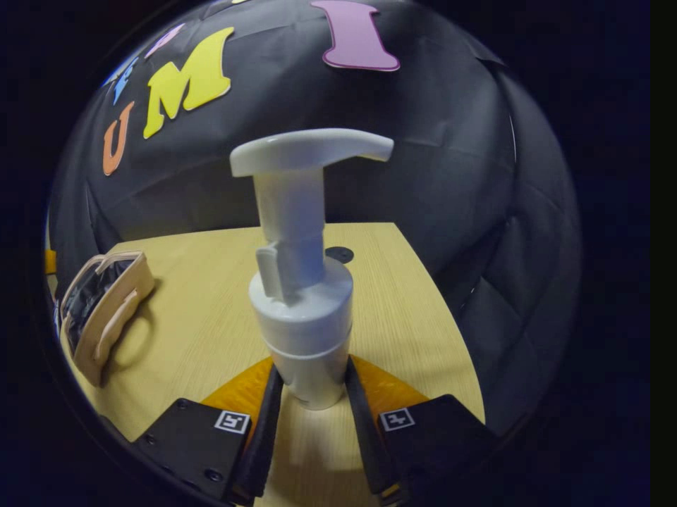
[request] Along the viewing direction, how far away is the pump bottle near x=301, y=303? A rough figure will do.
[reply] About 8 centimeters.
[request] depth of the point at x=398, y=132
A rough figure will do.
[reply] About 47 centimeters.
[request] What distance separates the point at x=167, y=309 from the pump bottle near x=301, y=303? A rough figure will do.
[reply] About 33 centimeters.
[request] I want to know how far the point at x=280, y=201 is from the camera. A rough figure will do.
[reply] About 7 centimeters.
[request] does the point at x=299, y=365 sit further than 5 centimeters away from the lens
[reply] Yes.
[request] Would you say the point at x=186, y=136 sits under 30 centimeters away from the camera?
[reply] No.
